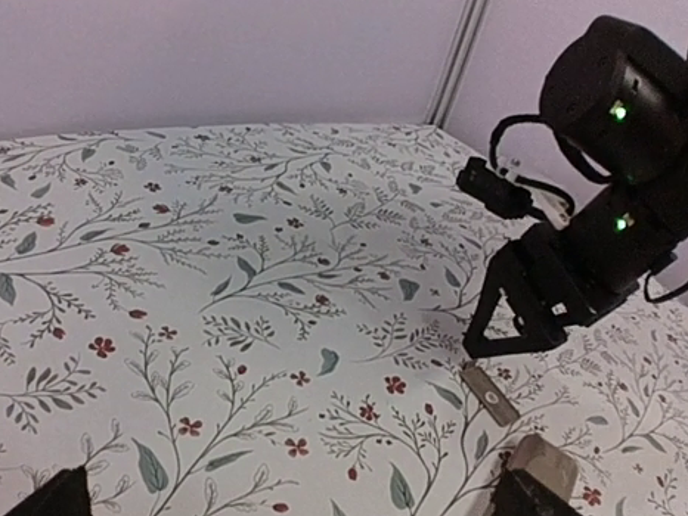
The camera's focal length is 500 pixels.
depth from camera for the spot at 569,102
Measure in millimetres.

220 mm

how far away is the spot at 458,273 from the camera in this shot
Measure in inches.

19.5 in

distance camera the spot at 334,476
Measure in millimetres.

267 mm

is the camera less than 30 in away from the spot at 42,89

yes

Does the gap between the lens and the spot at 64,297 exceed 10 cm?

yes

